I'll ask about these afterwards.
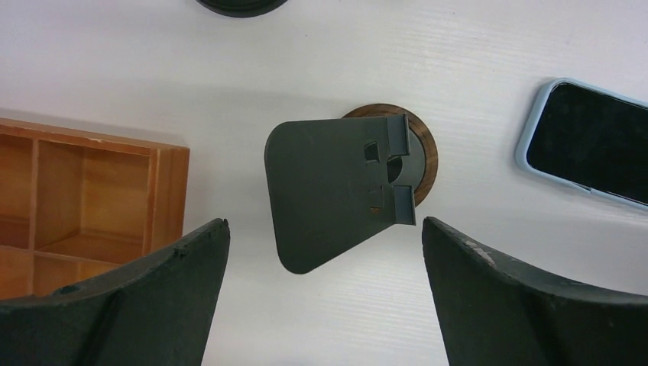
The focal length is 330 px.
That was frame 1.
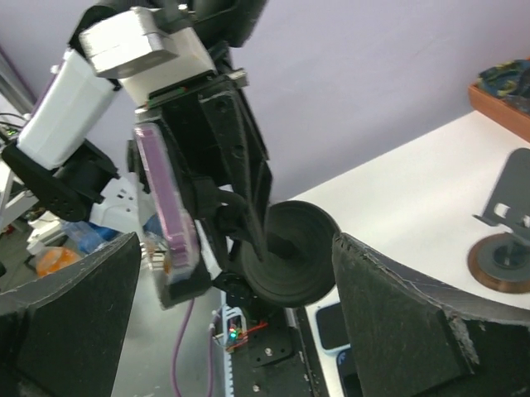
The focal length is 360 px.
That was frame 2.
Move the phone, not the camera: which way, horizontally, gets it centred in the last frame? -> right
